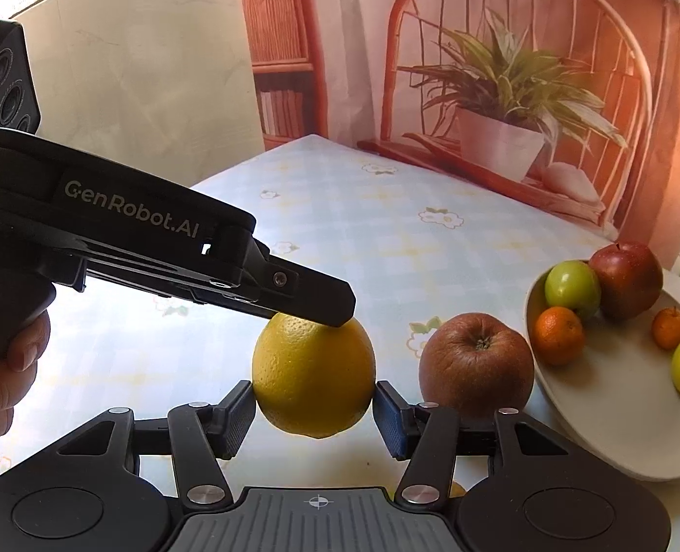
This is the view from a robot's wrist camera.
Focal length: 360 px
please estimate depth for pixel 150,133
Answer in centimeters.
85.5 cm
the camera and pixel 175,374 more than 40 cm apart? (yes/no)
no
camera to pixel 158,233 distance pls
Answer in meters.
0.077 m
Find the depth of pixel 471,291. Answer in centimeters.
27.7 cm
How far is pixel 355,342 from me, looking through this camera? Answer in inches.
5.1 in
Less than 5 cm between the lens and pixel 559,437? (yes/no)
no
